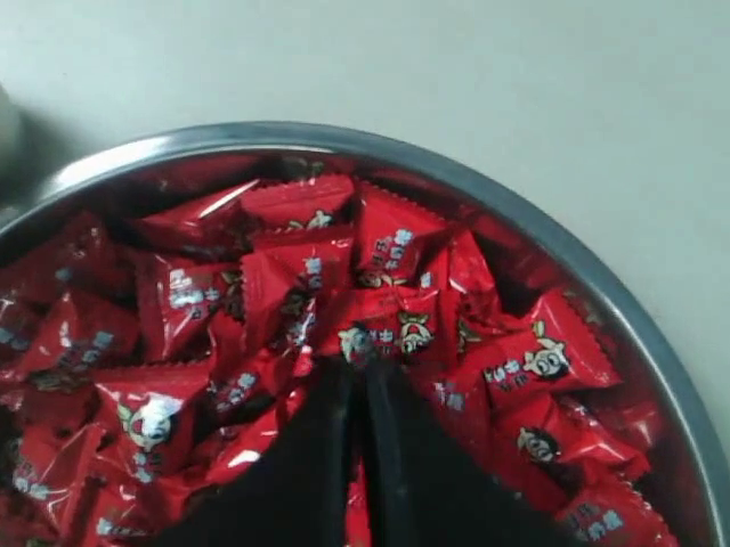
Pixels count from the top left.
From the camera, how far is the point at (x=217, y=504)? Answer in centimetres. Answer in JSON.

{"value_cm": 6.7}

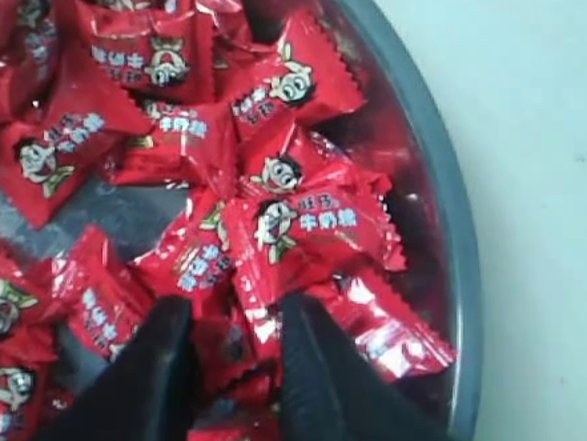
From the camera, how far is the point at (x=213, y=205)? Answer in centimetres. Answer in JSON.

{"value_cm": 17.4}

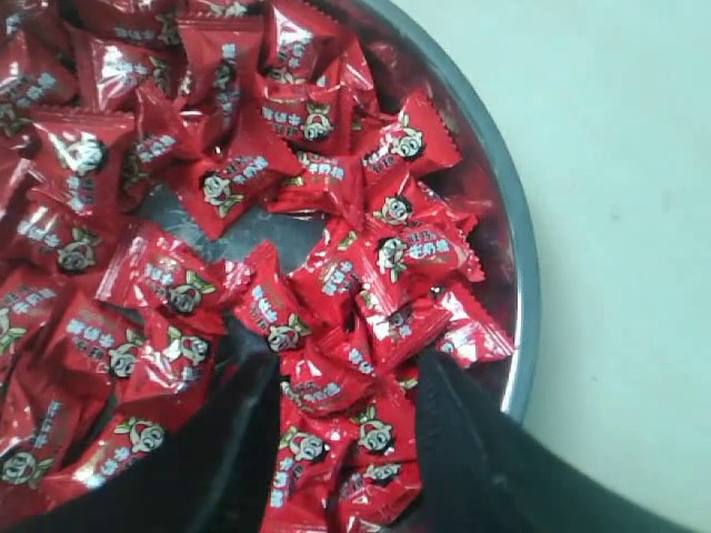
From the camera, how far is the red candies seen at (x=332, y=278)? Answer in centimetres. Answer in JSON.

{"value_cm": 19.2}

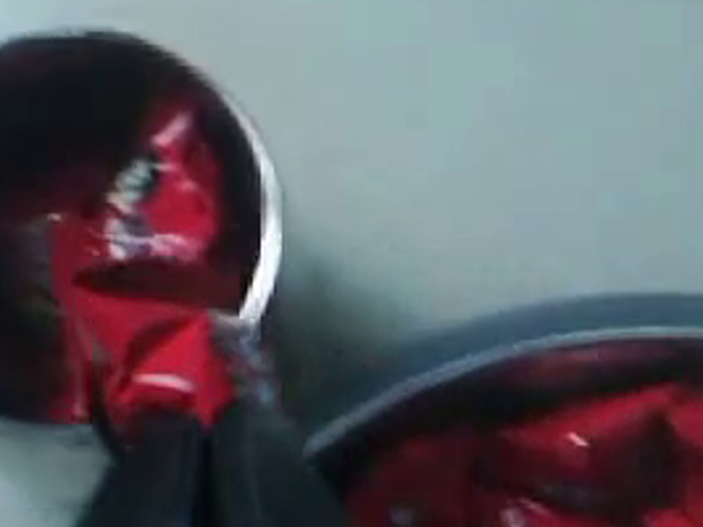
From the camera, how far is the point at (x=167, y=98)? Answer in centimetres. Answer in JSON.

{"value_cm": 21.2}

